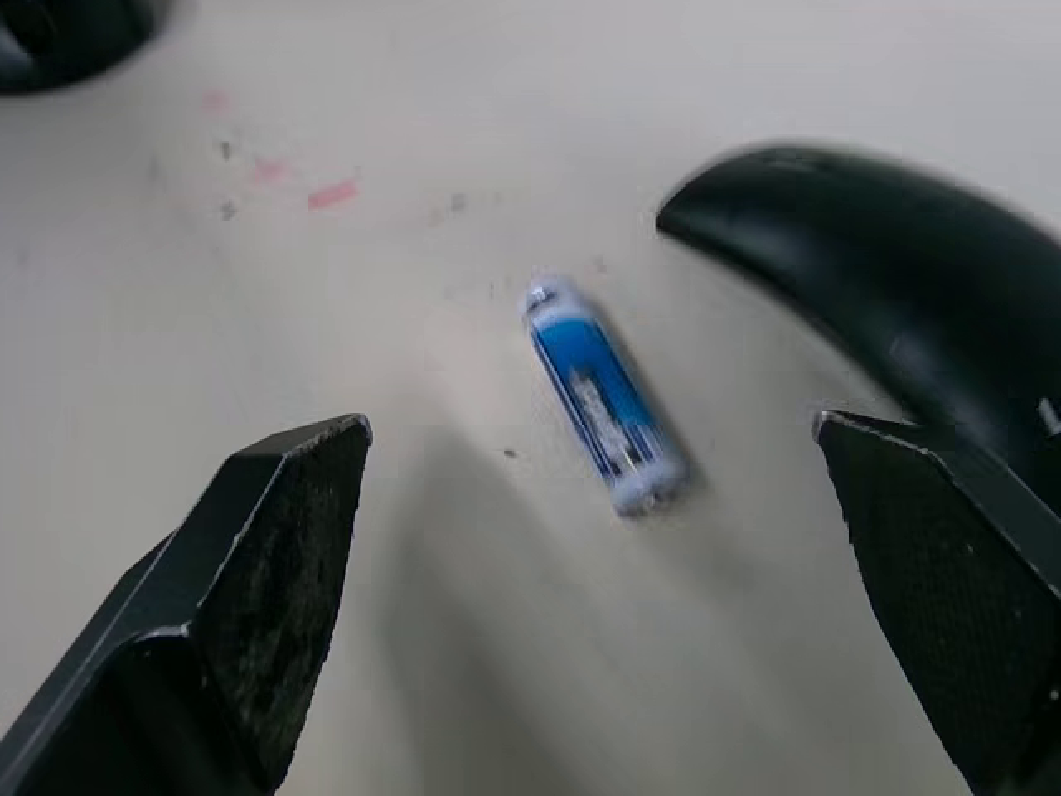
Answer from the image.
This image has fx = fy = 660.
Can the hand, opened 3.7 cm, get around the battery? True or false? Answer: True
